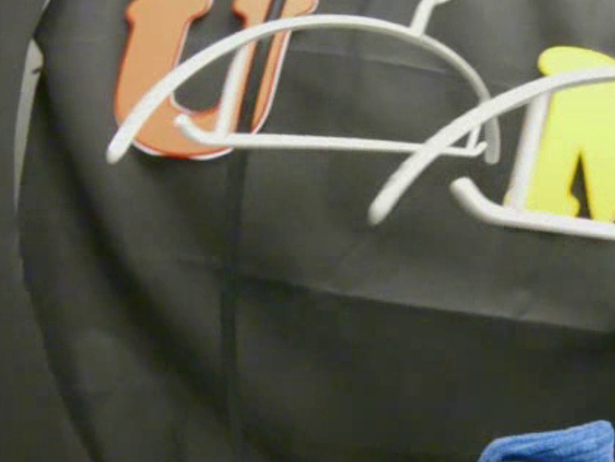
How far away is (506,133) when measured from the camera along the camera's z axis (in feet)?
1.770

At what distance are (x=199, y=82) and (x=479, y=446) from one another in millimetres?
772

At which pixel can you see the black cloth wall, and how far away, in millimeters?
(376, 356), 647 millimeters

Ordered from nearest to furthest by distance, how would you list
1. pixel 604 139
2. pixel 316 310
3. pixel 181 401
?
pixel 604 139 → pixel 316 310 → pixel 181 401

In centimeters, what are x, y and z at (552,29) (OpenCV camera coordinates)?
(28.9, -31.2, 50.0)

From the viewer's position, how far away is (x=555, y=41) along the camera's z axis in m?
0.502

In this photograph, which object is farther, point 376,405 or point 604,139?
point 376,405

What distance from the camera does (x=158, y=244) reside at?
2.265 ft

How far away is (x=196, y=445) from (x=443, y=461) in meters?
0.488

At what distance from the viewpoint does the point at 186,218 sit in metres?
0.663

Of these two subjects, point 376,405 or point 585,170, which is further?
point 376,405

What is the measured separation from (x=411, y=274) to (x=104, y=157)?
513mm

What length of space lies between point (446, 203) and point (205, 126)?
347 millimetres

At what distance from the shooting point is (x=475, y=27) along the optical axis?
1.732 ft

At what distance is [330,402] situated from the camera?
69.2cm

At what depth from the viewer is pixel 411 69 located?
0.553 meters

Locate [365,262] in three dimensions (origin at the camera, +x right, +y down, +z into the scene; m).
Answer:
(0.077, 0.047, 0.613)

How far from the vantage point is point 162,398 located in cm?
81.0
